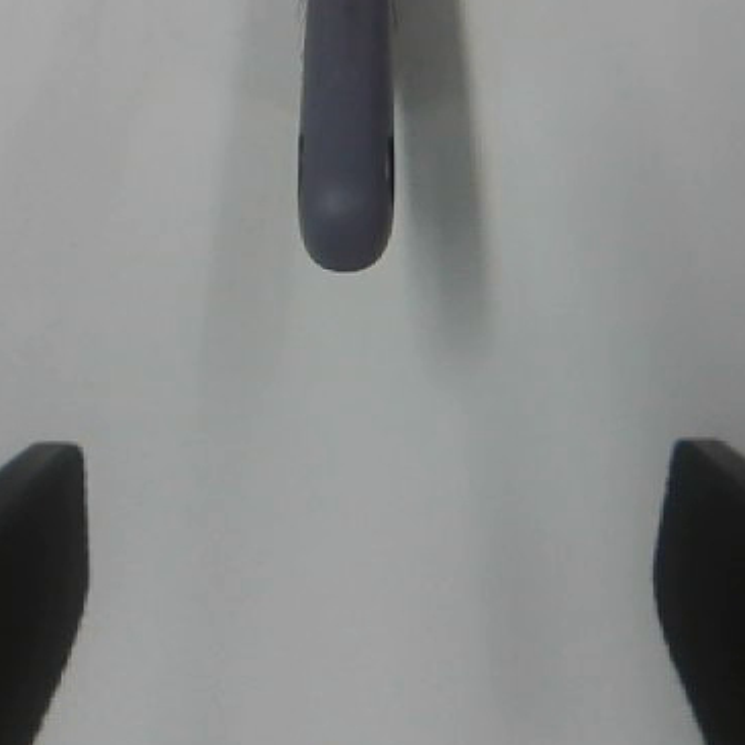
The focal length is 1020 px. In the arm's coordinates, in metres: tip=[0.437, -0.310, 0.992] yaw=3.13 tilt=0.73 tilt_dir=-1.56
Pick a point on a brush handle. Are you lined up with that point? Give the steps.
Brush handle: at (345, 39)
Spot straight below the gripper: (362, 601)
Offset right in the picture ≈ -0.006 m
Offset up in the picture ≈ 0.151 m
Picture right, in the arm's axes = (cos(yaw), sin(yaw)) = (cos(3.13), sin(3.13)) = (-1.000, 0.012)
Picture up, in the arm's axes = (-sin(yaw), cos(yaw)) = (-0.012, -1.000)
Move = offset right × picture right + offset up × picture up = -0.006 × (-1.000, 0.012) + 0.151 × (-0.012, -1.000) = (0.004, -0.151) m
Target = tip + move = (0.437, -0.310) + (0.004, -0.151) = (0.441, -0.461) m
Length of the move = √(0.004² + (-0.151)²) = 0.151 m
Lined up (within 0.02 m)? 0.151 ≥ 0.02, so no
